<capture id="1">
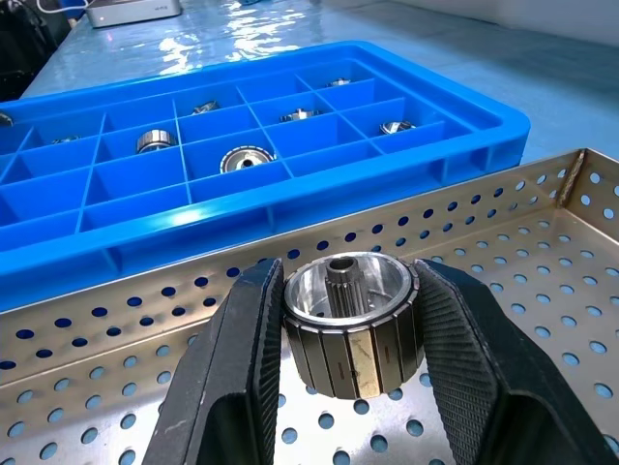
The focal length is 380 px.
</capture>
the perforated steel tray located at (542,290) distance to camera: 19 centimetres
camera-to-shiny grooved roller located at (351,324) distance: 8 centimetres
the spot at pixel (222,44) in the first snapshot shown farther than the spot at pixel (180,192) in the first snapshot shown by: 42 centimetres
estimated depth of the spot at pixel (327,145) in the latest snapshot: 29 centimetres
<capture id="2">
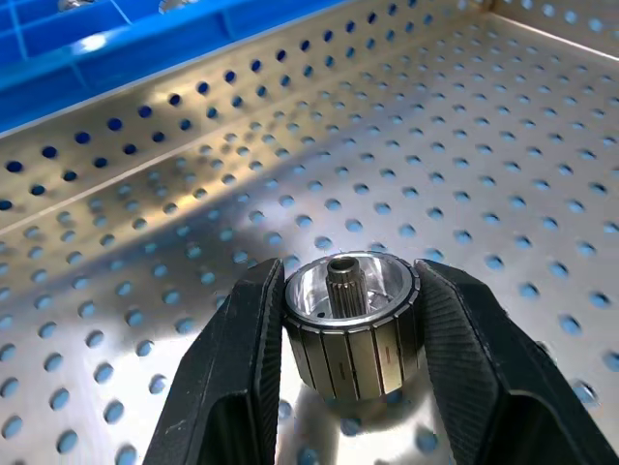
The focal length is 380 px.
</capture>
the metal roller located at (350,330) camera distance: 8 centimetres
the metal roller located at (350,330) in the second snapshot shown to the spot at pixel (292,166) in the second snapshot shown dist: 12 centimetres
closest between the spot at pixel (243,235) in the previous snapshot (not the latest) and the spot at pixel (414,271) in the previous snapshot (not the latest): The spot at pixel (414,271) in the previous snapshot (not the latest)
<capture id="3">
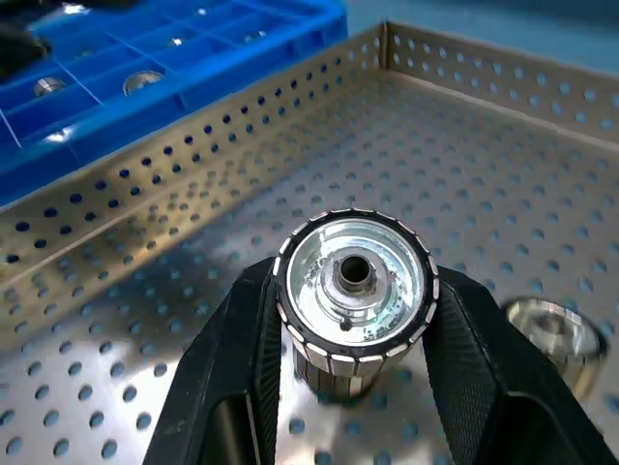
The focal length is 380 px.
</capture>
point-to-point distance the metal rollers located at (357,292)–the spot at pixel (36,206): 21 centimetres
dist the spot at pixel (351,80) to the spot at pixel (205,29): 17 centimetres
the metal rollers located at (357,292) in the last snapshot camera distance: 8 centimetres
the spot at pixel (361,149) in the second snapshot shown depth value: 19 centimetres
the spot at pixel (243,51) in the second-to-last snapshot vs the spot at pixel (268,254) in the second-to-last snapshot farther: The spot at pixel (243,51) in the second-to-last snapshot
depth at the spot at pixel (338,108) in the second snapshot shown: 21 centimetres
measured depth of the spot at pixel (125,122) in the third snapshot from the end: 33 centimetres
